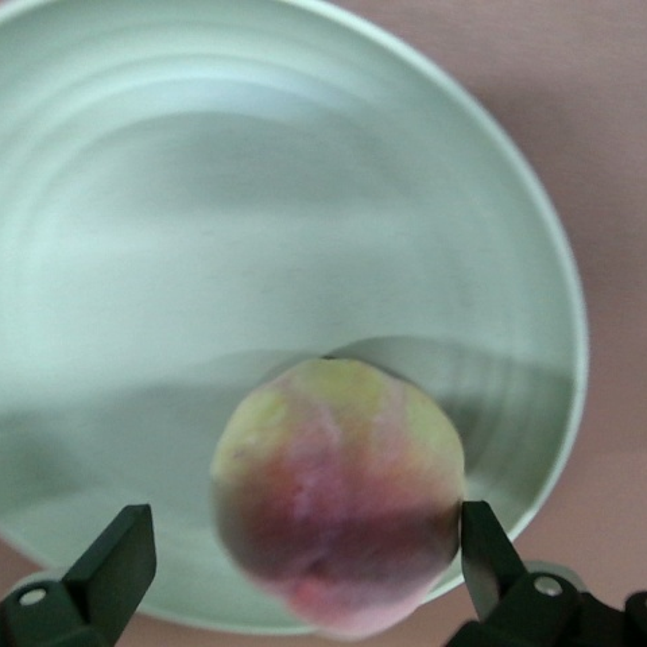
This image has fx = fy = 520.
Between the peach at <337, 477> and the plate at <175, 198>, which is at greater depth? the plate
How much jaw opening does the peach at <337, 477> require? approx. 0.071 m
